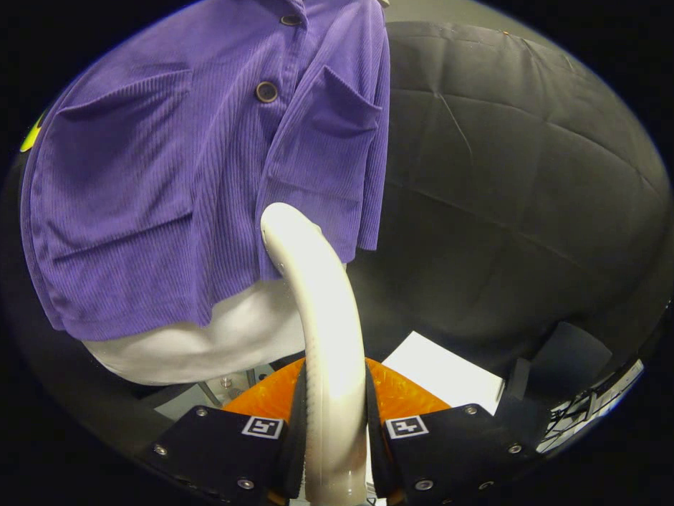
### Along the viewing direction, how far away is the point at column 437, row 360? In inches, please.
20.1 in.

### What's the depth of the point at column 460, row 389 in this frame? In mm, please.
420 mm.

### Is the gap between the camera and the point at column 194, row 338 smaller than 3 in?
No.

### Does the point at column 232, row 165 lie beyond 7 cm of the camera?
Yes.

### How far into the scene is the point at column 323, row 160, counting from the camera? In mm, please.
191 mm.

